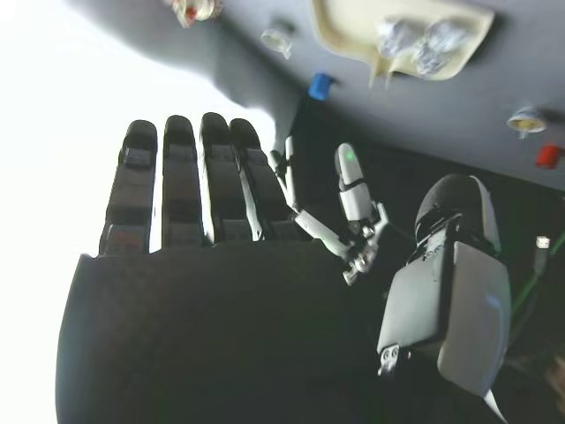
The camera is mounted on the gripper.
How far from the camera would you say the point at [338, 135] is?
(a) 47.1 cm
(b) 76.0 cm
(b)
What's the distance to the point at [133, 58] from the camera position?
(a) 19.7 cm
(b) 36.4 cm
(b)
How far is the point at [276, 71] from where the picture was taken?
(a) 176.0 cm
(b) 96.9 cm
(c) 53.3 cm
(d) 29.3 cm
(c)
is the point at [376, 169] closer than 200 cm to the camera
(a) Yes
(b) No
(a)
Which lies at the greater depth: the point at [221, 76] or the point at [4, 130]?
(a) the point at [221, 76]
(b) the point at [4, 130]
(a)
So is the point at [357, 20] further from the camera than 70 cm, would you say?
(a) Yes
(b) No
(b)
